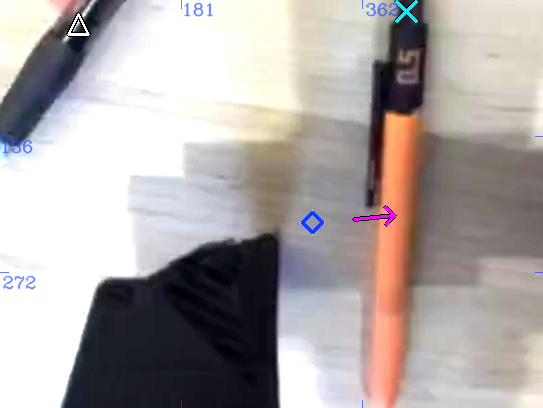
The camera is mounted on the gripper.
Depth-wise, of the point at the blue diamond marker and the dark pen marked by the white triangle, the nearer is the dark pen marked by the white triangle.
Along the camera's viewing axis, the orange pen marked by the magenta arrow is 19.3 cm out.
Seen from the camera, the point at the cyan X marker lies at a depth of 16.5 cm.
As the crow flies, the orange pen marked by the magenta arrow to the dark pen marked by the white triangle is 10.1 cm.
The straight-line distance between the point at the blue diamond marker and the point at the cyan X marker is 6.9 cm.
